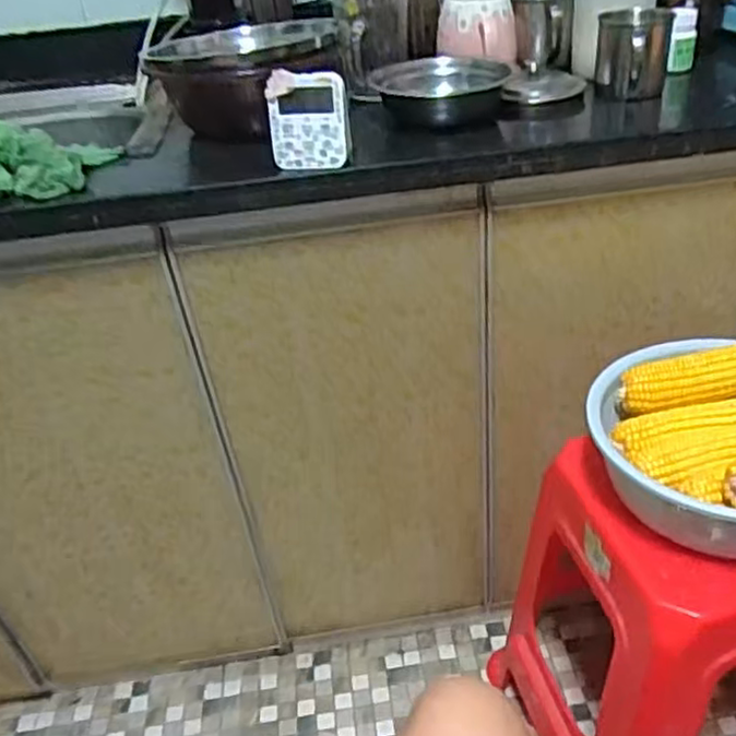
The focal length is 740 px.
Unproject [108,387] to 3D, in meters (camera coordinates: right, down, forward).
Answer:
(-0.301, 0.026, 0.885)

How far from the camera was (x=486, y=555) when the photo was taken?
43.29 inches

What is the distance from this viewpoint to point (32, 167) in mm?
749

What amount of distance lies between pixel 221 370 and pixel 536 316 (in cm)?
38.2

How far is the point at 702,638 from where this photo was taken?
0.658 metres

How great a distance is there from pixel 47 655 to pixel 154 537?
29.5 centimetres

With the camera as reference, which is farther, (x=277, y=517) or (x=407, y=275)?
(x=277, y=517)

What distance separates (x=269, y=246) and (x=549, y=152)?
30.4 centimetres

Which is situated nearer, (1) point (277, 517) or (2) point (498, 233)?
(2) point (498, 233)

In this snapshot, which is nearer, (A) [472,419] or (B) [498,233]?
(B) [498,233]

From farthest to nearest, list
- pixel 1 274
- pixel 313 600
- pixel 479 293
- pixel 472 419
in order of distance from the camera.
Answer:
pixel 313 600
pixel 472 419
pixel 479 293
pixel 1 274

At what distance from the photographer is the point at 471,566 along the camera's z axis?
1.117 meters

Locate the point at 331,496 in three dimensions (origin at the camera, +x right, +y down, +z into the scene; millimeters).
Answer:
(-50, 182, 1022)

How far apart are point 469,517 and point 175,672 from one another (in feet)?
1.803

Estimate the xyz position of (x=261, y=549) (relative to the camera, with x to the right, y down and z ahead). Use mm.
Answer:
(-154, 267, 1062)

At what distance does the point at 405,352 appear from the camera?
2.957ft

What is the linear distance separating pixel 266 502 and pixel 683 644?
56.2 cm

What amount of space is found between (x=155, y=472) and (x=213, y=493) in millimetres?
78

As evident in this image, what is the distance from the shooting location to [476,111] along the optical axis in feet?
2.775

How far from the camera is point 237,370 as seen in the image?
88.2cm

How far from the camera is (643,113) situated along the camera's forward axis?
900 mm

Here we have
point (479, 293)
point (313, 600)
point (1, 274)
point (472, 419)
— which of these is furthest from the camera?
point (313, 600)

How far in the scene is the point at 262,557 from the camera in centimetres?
107.1
